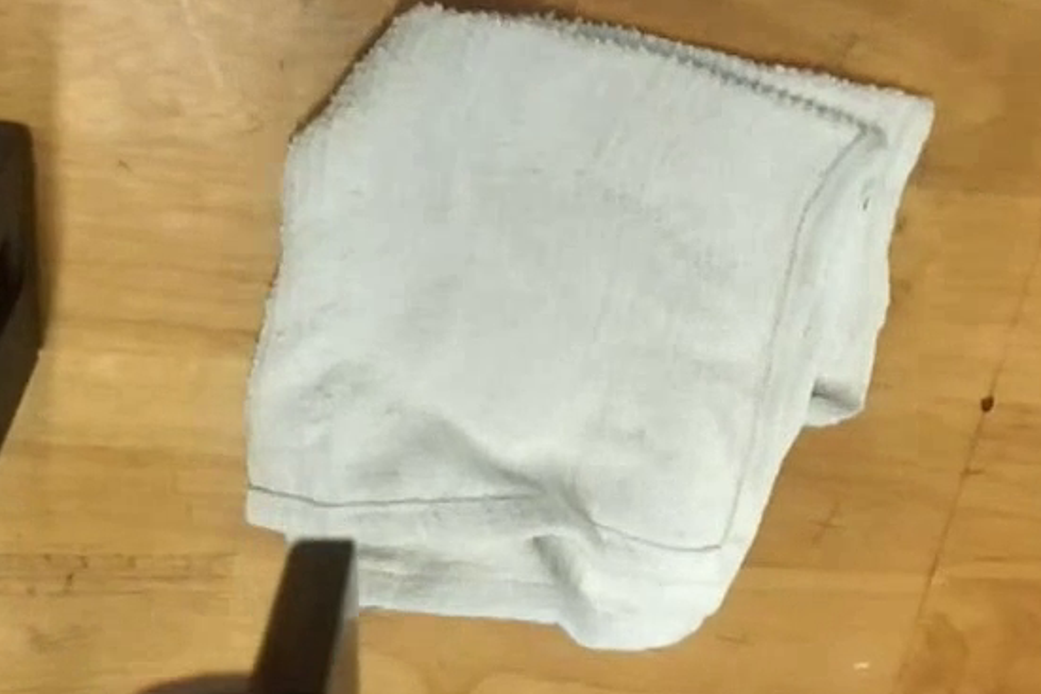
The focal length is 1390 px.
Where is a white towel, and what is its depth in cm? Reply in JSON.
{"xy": [594, 197], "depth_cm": 42.8}
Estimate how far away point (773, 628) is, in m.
0.537
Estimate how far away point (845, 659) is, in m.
0.547
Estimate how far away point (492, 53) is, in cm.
40.5
